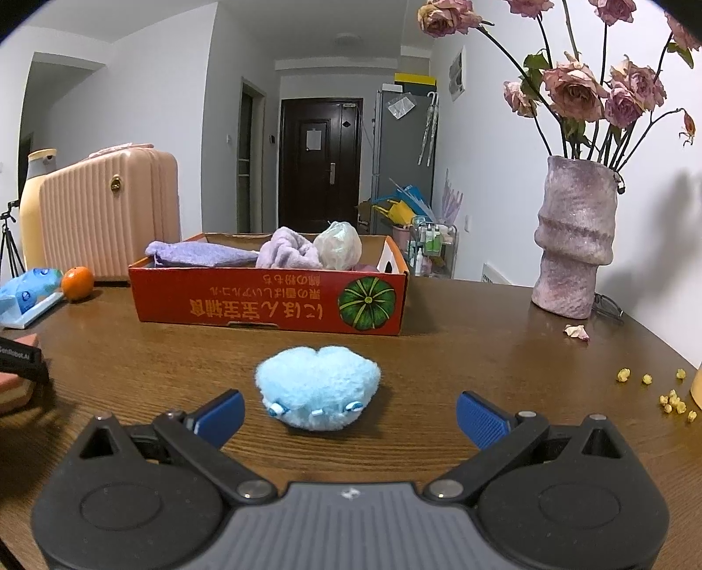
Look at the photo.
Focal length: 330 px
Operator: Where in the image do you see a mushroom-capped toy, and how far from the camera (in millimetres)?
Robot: The camera can't see the mushroom-capped toy from here.
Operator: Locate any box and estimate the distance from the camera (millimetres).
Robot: x=272, y=302, 336 mm
